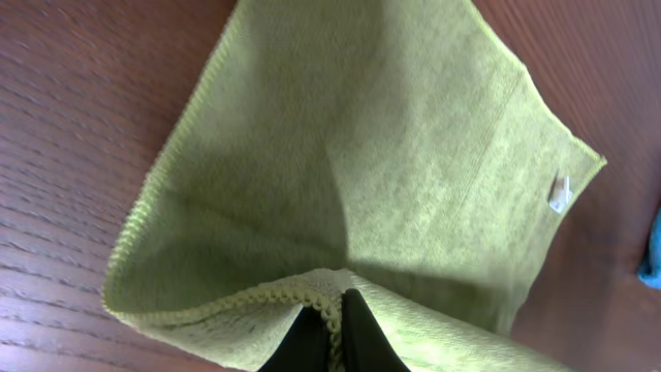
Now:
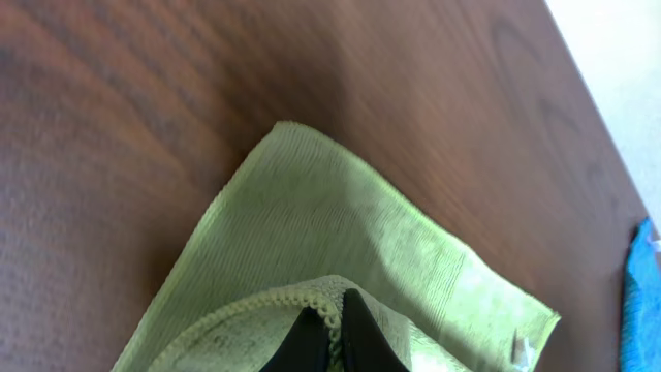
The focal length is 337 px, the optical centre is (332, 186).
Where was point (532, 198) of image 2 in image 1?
[604, 34]
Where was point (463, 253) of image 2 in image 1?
[519, 74]
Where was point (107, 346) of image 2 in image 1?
[173, 94]
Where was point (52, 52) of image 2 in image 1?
out of view
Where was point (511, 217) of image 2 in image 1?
[576, 52]
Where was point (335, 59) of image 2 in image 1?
out of view
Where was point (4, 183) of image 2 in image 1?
out of view
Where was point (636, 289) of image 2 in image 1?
out of view
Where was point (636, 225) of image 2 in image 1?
out of view
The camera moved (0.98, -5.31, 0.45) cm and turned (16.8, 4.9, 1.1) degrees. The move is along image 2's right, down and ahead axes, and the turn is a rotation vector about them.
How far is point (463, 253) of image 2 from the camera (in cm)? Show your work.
In image 1: (519, 74)
Lens distortion: small
With the camera's turn undone = (519, 74) rotated by (-16.8, -4.9, -1.1) degrees = (474, 176)
Parallax in y = 176 - 253 = -77 px
Pixels from centre = 176 - 186 = -10 px
Depth = (focal length * move down - pixels from centre * move ahead) / parallax = (337 * (-5.31) - (-10) * 0.45) / (-77) = (-1789.47 - (-4.5)) / (-77) = -1784.97 / (-77) = 23.2 cm
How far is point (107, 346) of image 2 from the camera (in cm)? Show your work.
In image 1: (173, 94)
Lens distortion: small
With the camera's turn undone = (173, 94) rotated by (-16.8, -4.9, -1.1) degrees = (142, 197)
Parallax in y = 197 - 346 = -149 px
Pixels from centre = 197 - 186 = 11 px
Depth = (focal length * move down - pixels from centre * move ahead) / parallax = (337 * (-5.31) - 11 * 0.45) / (-149) = (-1789.47 - 4.95) / (-149) = -1794.42 / (-149) = 12.0 cm
